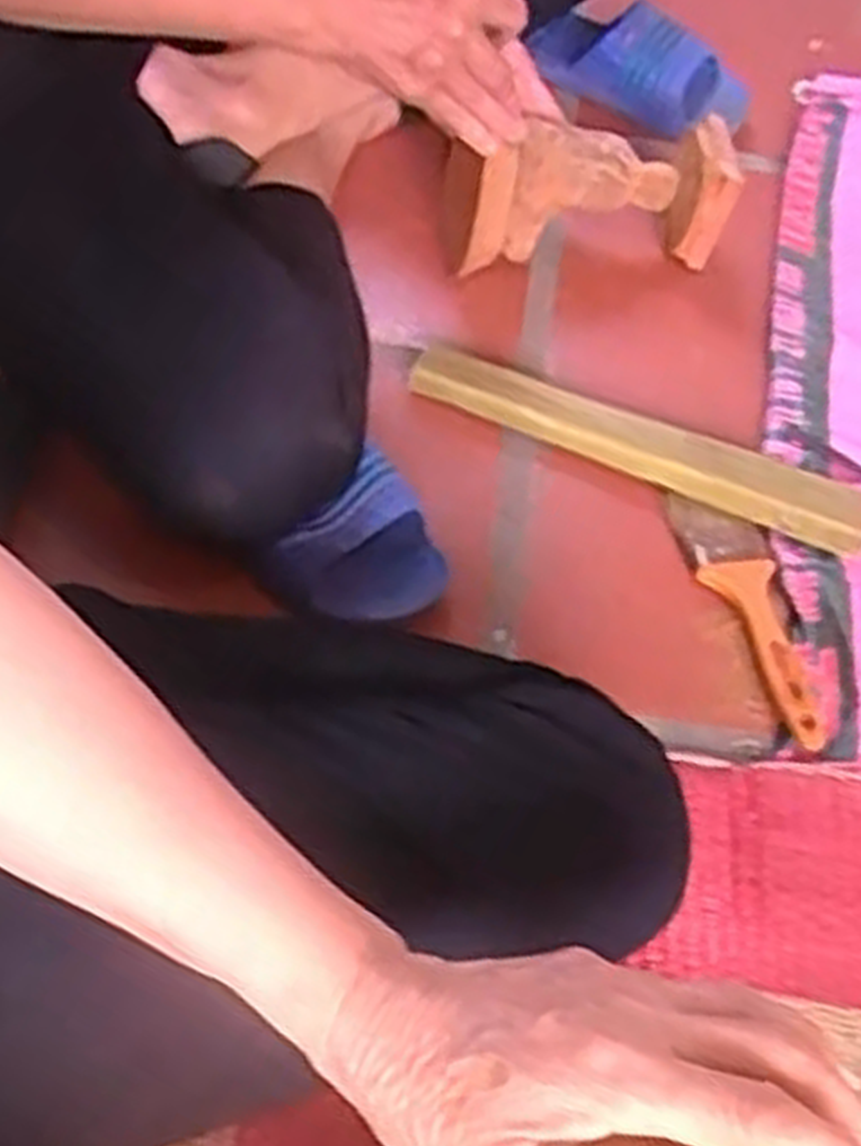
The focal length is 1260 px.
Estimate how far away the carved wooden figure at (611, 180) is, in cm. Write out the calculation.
Edges: (445, 197), (742, 187)
Real size ~ 19.7 cm
Apparent size = sqrt((742 - 445)**2 + (197 - 187)**2) = 297 px
Distance = focal length * real size / apparent size = 1260 * 19.7 / 297 = 83.6 cm
